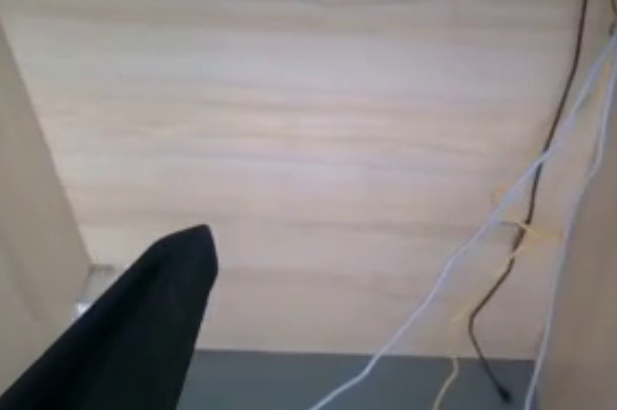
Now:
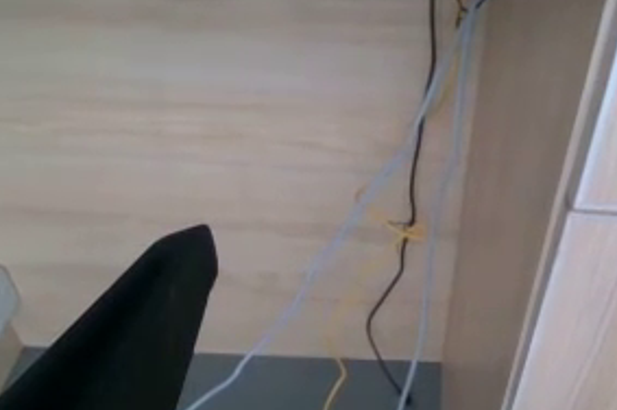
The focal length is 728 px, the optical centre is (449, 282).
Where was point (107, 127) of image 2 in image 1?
[246, 131]
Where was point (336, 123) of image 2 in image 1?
[469, 127]
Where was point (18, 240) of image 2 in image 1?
[140, 242]
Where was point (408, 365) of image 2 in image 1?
[504, 363]
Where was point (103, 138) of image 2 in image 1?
[240, 142]
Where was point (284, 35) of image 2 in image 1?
[431, 43]
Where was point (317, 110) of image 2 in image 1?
[451, 114]
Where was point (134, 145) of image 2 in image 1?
[269, 148]
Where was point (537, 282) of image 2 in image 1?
out of view
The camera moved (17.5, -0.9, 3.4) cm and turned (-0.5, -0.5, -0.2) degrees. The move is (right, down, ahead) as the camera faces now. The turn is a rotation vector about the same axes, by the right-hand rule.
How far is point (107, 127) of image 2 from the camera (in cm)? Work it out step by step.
Match in image 1: (246, 131)
Lens distortion: small
Without the rotation = (246, 131) rotated by (0.5, 0.5, 0.2) degrees = (253, 124)
Shift in x = 253 - 107 = 146 px
Pixels from centre = 253 - 449 = -196 px
Depth = (focal length × move right - pixels from centre × move ahead) / shift = (728 × 17.5 - (-196) × 3.4) / 146 = (12740 - (-666.4)) / 146 = 13406.4 / 146 = 91.8 cm
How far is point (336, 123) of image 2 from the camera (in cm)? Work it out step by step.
Match in image 1: (469, 127)
Lens distortion: small
Without the rotation = (469, 127) rotated by (0.5, 0.5, 0.2) degrees = (476, 120)
Shift in x = 476 - 336 = 140 px
Pixels from centre = 476 - 449 = 27 px
Depth = (focal length × move right - pixels from centre × move ahead) / shift = (728 × 17.5 - 27 × 3.4) / 140 = (12740 - 91.8) / 140 = 12648.2 / 140 = 90.3 cm
